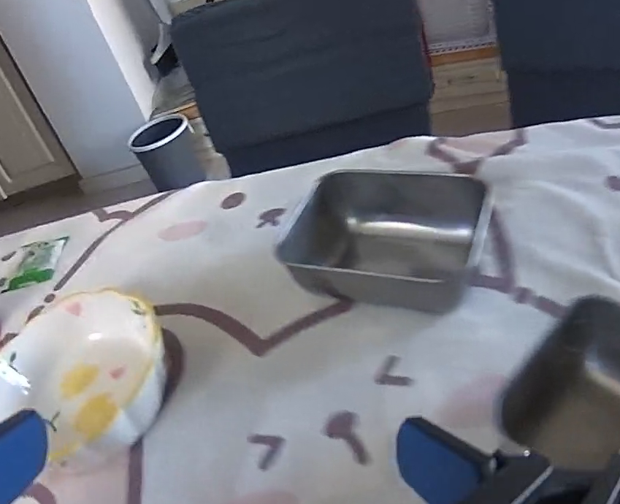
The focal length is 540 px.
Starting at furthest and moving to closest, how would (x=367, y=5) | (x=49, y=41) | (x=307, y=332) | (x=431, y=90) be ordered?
(x=49, y=41), (x=431, y=90), (x=367, y=5), (x=307, y=332)

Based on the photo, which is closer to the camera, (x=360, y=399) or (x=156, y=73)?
(x=360, y=399)

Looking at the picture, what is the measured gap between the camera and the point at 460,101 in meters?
1.97

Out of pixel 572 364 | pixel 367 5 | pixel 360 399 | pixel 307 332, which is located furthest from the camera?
pixel 367 5

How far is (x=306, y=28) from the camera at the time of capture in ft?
2.62

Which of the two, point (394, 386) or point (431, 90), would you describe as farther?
point (431, 90)

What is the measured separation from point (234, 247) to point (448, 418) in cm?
24.4

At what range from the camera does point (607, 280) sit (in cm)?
33.7

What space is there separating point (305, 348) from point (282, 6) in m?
0.60

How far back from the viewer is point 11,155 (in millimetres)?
2242

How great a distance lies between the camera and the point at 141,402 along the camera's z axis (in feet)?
1.03

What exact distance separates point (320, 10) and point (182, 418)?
662 mm

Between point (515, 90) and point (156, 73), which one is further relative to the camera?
point (156, 73)

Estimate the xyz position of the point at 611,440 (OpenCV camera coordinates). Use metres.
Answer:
(0.171, 0.098, 0.253)

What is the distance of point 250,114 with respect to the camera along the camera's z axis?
2.902ft

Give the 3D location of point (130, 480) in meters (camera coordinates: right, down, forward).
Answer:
(-0.111, 0.145, 0.308)

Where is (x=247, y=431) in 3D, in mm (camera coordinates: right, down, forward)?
(-37, 111, 321)

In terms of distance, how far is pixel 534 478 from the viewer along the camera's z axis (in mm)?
77

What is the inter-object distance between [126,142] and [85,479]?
2.04m

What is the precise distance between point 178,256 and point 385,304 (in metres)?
0.21

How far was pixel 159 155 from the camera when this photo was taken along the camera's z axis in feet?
6.35

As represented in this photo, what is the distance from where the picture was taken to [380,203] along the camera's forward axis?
1.391 ft

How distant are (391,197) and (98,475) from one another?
293 mm
